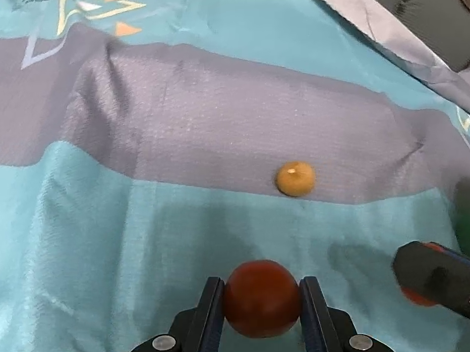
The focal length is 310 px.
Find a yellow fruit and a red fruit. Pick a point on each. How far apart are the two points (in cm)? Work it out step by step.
Yellow fruit: pixel (294, 178), depth ≈ 20.9 cm
Red fruit: pixel (262, 297), depth ≈ 10.7 cm
Difference in the image plane ≈ 5.6 cm
Depth difference = 20.9 - 10.7 = 10.2 cm
Straight-line distance = sqrt(difference in the image plane^2 + depth difference^2) = sqrt(5.6^2 + 10.2^2) = 11.6 cm
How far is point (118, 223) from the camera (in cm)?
16.6
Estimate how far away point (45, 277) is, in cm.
11.5
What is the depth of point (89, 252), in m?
0.142
